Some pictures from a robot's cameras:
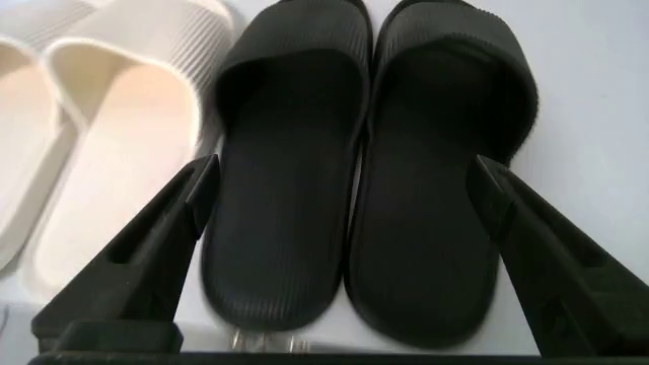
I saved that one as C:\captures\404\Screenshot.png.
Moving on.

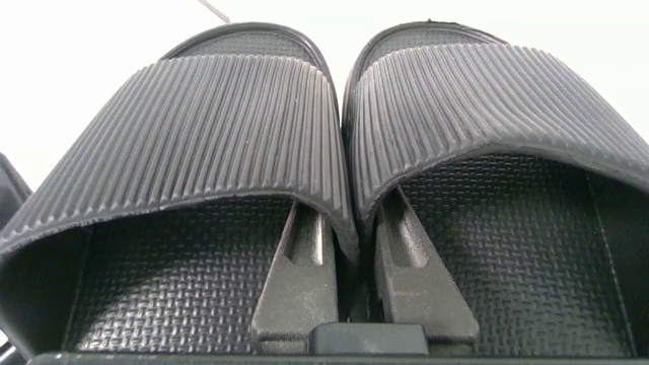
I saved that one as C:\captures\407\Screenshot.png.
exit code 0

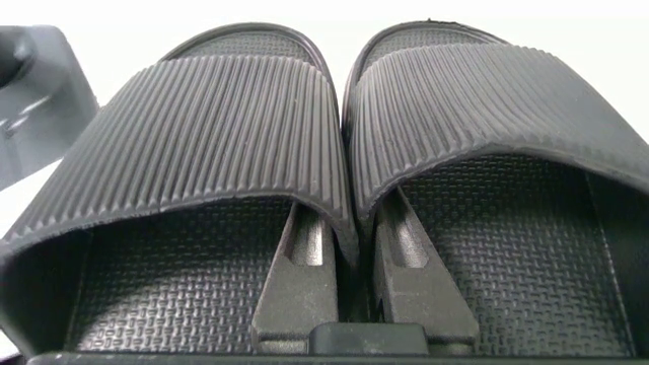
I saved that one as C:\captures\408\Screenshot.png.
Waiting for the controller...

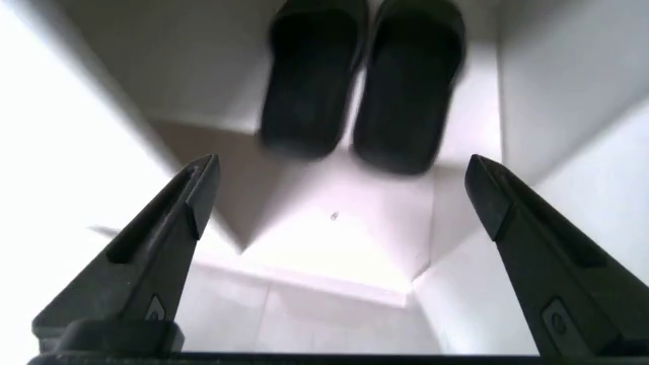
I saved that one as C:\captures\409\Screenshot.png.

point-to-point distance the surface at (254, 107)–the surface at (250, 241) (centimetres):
21
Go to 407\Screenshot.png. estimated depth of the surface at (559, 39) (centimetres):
32
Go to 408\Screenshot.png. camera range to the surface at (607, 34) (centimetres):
31
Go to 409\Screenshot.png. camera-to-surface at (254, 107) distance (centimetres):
28
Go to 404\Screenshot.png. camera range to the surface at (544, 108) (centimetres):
24
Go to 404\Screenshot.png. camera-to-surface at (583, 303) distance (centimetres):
7
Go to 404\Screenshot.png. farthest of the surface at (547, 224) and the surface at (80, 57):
surface at (80, 57)
